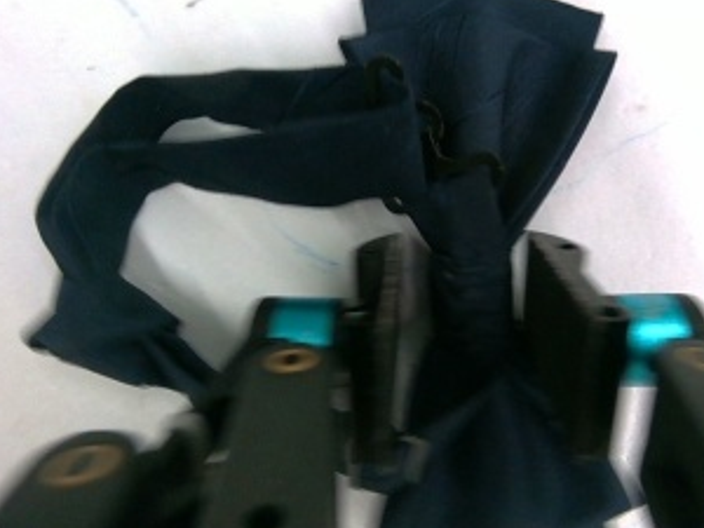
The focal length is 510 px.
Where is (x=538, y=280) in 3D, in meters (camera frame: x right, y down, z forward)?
(0.032, 0.003, 0.085)

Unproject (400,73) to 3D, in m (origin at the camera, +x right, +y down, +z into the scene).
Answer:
(0.008, -0.032, 0.086)

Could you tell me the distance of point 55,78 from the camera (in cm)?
11.3

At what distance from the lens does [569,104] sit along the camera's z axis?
8.4 centimetres

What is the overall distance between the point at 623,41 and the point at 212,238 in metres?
0.10

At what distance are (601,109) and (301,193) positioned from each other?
66 mm

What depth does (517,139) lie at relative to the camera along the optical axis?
3.44 inches

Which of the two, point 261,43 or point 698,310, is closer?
point 698,310

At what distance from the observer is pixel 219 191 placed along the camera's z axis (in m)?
0.11

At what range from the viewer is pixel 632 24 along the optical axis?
3.99 inches

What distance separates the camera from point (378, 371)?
73 mm

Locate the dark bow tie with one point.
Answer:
(465,153)

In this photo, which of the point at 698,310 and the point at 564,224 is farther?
the point at 564,224

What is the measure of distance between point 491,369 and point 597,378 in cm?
2.4

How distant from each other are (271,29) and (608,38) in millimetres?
72

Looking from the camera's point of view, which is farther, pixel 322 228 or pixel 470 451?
pixel 322 228

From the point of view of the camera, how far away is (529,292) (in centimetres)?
8.9

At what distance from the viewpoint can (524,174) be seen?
0.09m
